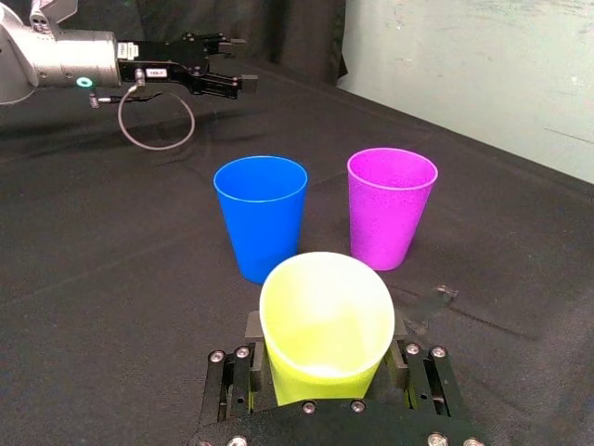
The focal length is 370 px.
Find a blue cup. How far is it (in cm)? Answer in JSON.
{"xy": [261, 216], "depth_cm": 23.0}
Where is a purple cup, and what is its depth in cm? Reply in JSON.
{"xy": [390, 207], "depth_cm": 24.7}
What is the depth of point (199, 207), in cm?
36.4
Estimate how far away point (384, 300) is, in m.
0.164
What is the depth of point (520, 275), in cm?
28.9
